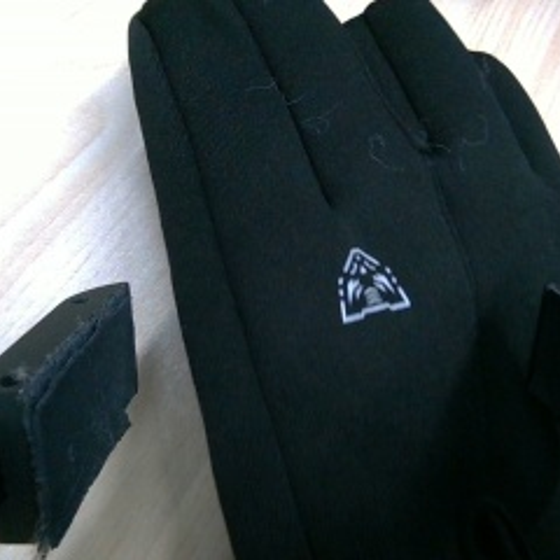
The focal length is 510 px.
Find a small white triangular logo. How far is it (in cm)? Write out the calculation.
Pixel: (369, 290)
Endpoints: (360, 251), (376, 312)
Size in the image = sqrt((376 - 360)^2 + (312 - 251)^2) = 63 px
True size: about 1.1 cm
Distance = focal length * true size / size in the image = 510 * 1.1 / 63 = 8.9 cm
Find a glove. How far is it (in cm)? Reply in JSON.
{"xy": [376, 213], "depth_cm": 9.5}
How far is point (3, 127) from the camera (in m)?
0.12
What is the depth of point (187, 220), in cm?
9.5
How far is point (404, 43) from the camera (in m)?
0.12
